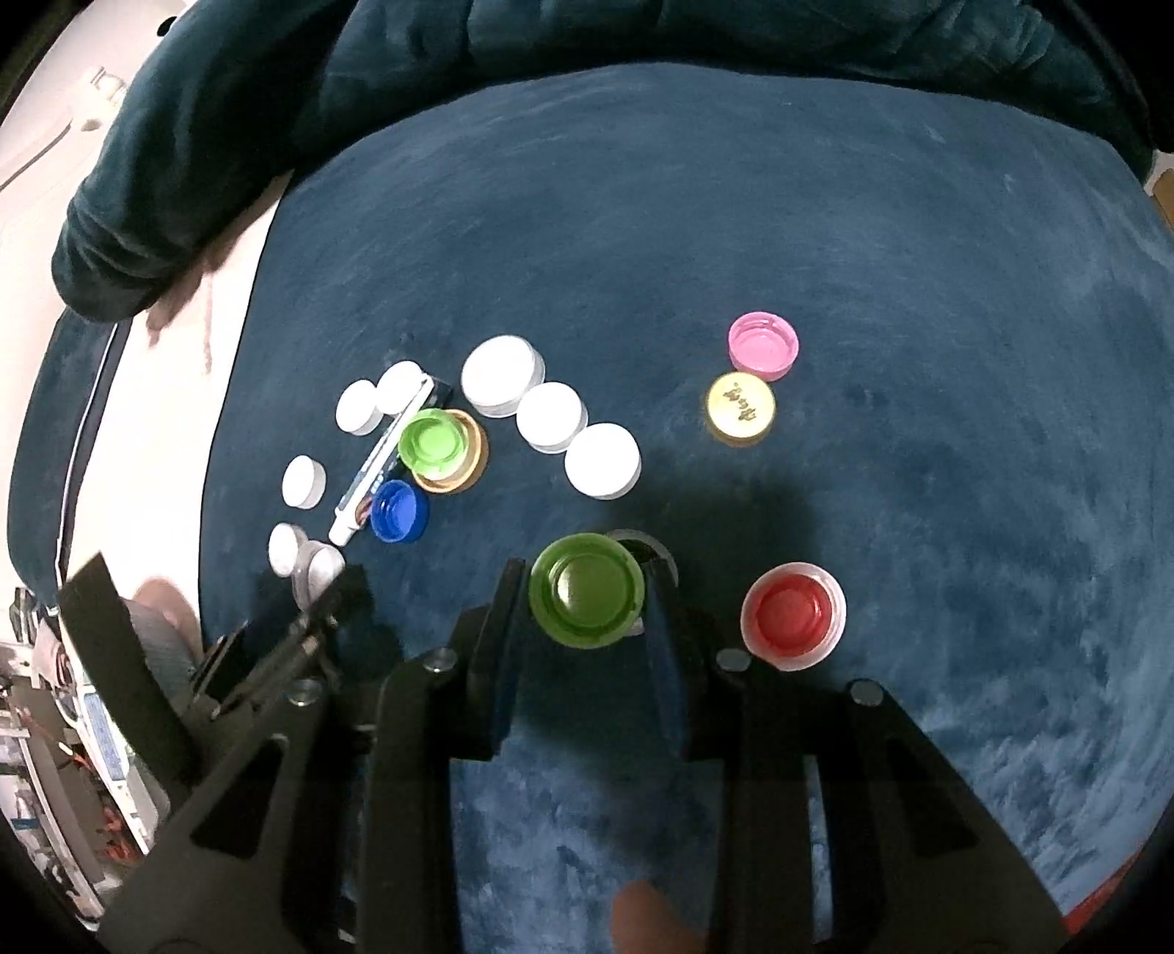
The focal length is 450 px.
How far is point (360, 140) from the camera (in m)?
0.35
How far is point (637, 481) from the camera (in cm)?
18.4
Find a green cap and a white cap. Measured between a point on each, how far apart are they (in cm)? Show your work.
Green cap: at (585, 581), depth ≈ 11.8 cm
White cap: at (601, 461), depth ≈ 18.4 cm
Difference across the image ≈ 3.4 cm
Depth difference = 18.4 - 11.8 = 6.6 cm
Distance = sqrt(difference across the image^2 + depth difference^2) = sqrt(3.4^2 + 6.6^2) = 7.4 cm
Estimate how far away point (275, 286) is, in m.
0.32
